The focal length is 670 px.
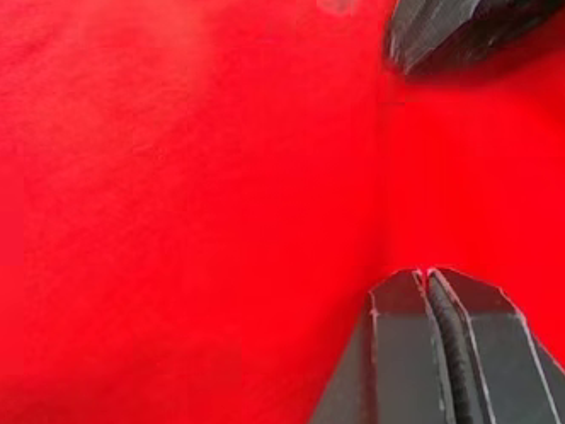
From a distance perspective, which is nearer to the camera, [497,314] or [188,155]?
[497,314]

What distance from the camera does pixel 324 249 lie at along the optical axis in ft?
0.33

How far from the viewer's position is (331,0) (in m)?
0.14

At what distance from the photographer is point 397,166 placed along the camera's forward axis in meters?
0.11

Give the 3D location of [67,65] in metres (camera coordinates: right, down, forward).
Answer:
(-0.038, -0.026, 0.122)

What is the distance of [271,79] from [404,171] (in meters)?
0.03

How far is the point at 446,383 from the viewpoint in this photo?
6.6cm

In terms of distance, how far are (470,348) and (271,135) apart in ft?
0.19

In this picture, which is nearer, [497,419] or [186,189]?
[497,419]

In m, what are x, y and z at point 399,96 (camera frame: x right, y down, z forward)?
(0.021, -0.021, 0.121)

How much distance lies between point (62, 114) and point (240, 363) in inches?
2.10

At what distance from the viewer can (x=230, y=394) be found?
0.09 meters

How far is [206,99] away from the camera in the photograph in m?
0.12

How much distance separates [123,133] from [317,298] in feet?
0.14

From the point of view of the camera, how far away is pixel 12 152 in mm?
109

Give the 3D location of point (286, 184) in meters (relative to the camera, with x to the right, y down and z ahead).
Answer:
(0.001, -0.004, 0.107)

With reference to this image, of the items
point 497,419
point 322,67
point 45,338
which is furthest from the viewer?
point 322,67

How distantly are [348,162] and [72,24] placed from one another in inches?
2.38

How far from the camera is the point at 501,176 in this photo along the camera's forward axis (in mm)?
112

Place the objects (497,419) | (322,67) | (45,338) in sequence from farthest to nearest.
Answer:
(322,67) > (45,338) > (497,419)

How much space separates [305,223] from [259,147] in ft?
0.06

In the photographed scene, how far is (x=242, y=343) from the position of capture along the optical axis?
3.55 inches

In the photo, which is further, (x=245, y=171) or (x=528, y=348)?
(x=245, y=171)
